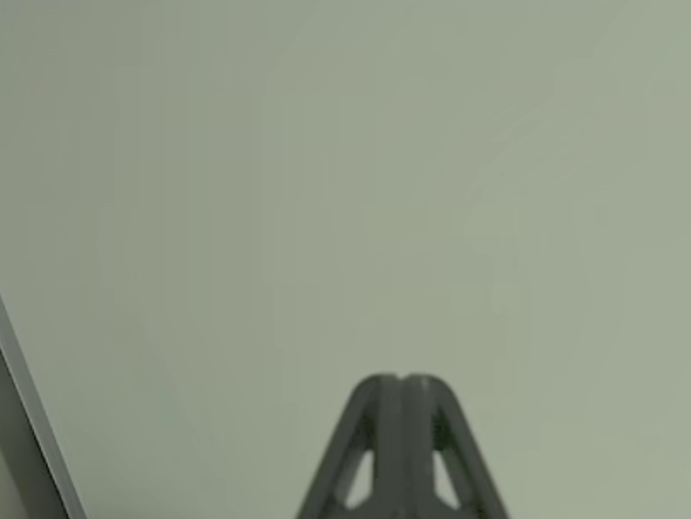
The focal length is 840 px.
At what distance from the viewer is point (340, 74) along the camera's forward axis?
643 mm

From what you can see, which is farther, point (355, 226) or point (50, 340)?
point (50, 340)

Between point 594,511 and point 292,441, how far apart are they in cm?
32.2

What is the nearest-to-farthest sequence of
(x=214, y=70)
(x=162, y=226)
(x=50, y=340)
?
1. (x=214, y=70)
2. (x=162, y=226)
3. (x=50, y=340)

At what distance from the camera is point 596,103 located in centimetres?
63.3

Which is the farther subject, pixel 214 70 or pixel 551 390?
pixel 551 390

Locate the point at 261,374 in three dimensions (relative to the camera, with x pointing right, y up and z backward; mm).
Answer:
(-78, -110, -792)

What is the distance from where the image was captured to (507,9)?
1.995ft

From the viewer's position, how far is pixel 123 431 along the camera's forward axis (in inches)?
33.30

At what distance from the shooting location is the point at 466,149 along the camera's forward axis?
0.662 metres

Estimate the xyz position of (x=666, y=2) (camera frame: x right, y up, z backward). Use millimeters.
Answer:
(223, 178, -592)

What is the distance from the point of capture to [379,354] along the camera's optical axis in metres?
0.764

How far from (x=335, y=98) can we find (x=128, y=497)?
1.660ft

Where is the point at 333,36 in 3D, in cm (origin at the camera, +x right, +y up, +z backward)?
(-0.7, 16.2, -63.2)

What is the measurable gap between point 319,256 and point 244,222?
69 millimetres

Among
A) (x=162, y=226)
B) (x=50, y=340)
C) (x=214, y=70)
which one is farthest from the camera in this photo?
(x=50, y=340)

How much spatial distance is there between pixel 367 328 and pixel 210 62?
0.863 ft

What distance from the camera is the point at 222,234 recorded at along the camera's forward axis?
0.722m

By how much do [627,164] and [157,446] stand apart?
52.9 cm

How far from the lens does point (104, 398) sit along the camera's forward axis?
827 millimetres

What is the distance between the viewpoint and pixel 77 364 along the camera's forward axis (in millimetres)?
808

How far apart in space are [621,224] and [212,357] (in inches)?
15.18
